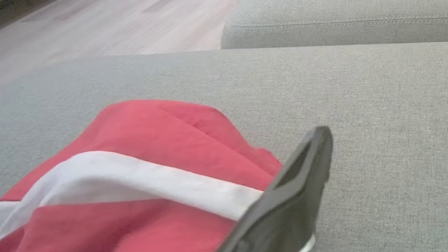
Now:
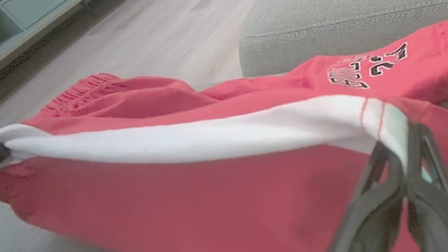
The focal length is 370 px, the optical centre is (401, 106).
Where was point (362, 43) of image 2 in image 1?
[324, 39]
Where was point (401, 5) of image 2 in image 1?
[355, 17]
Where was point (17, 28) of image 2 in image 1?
out of view
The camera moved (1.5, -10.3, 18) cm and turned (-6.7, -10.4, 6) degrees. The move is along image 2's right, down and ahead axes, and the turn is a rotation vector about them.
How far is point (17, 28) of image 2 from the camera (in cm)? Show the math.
Match in image 1: out of view, so can't triangulate
Depth ~ 166.9 cm
